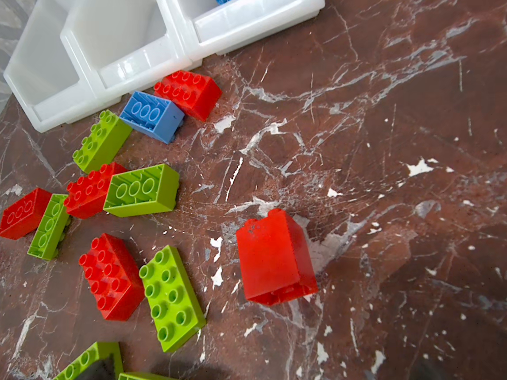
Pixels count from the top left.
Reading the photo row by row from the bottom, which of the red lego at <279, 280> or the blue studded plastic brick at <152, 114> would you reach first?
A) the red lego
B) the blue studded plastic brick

A)

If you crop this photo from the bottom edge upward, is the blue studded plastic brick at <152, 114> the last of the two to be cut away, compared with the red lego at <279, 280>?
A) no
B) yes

B)

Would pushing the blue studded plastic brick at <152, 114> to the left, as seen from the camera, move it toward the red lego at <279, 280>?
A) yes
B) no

B)

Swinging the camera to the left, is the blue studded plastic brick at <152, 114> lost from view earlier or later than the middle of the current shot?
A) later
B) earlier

A)

